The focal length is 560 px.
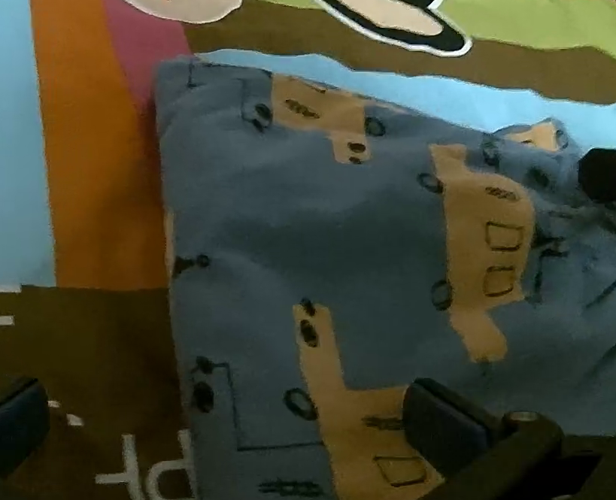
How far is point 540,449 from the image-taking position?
3.25 inches

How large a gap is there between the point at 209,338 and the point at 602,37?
17.96 inches

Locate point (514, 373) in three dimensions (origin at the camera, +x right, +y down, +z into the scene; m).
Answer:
(0.069, 0.040, 0.172)

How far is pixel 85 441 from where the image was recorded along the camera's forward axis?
5.64 inches

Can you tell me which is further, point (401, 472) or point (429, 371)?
point (429, 371)

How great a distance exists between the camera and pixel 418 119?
228 millimetres

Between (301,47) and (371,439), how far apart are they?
221 millimetres

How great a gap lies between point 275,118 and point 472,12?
0.274 m

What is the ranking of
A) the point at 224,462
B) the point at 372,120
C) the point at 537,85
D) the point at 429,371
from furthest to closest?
the point at 537,85 → the point at 372,120 → the point at 429,371 → the point at 224,462

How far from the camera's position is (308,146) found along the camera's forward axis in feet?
0.646

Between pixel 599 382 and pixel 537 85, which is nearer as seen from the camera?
pixel 599 382

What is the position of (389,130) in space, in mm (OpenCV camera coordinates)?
(33, -47, 218)

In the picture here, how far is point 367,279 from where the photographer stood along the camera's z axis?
0.174m

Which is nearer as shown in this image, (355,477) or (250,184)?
(355,477)

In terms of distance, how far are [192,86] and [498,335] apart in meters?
0.146

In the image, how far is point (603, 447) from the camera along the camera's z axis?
0.082 meters

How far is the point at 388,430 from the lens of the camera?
0.149 metres

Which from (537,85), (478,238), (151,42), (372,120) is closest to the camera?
(478,238)

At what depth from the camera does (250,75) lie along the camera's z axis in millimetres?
217

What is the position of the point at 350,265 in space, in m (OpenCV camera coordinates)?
(0.013, 0.005, 0.174)

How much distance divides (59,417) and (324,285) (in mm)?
88

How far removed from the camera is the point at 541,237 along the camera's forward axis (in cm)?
20.0

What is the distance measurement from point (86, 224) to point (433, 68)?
0.754 ft
